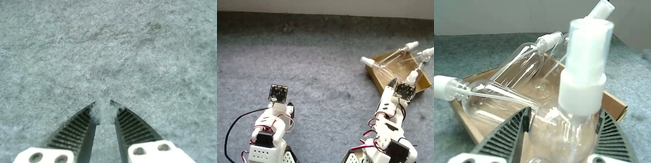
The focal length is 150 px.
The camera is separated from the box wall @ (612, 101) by 0.20 m.
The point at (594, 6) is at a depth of 0.44 m.
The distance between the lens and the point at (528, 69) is 0.22 m.
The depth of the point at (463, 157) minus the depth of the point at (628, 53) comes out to -0.34 m.
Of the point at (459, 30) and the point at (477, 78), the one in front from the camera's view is the point at (477, 78).
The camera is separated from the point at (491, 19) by 0.37 m.
